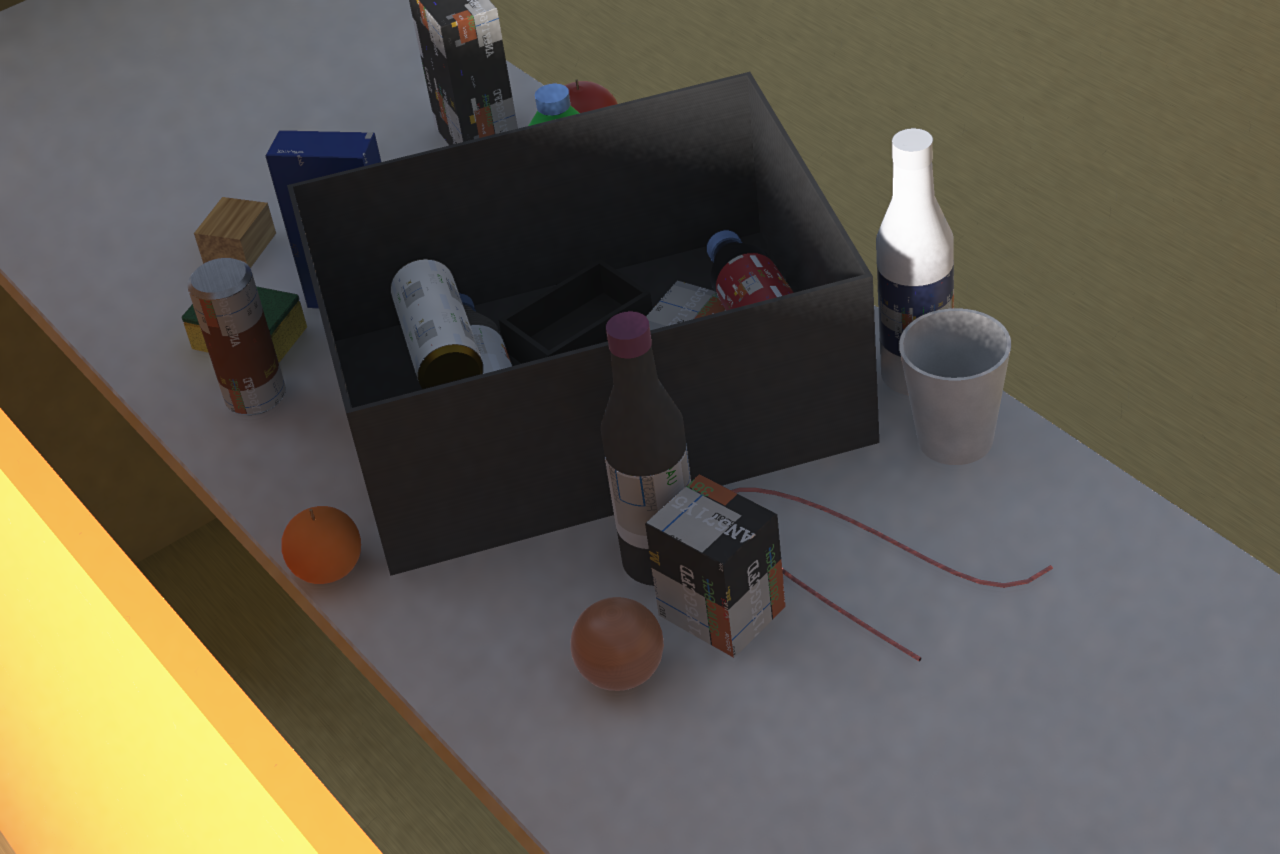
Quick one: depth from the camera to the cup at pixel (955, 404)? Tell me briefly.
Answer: Looks like 1.57 m.
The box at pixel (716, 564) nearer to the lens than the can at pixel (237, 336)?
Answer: Yep
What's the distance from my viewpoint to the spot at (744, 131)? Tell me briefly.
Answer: 1.79 m, roughly.
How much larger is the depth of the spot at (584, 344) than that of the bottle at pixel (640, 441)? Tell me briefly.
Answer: by 0.27 m
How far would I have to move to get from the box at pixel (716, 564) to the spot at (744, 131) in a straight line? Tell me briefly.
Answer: That's roughly 0.50 m.
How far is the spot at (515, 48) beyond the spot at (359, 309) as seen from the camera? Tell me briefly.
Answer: 1.91 m, approximately.
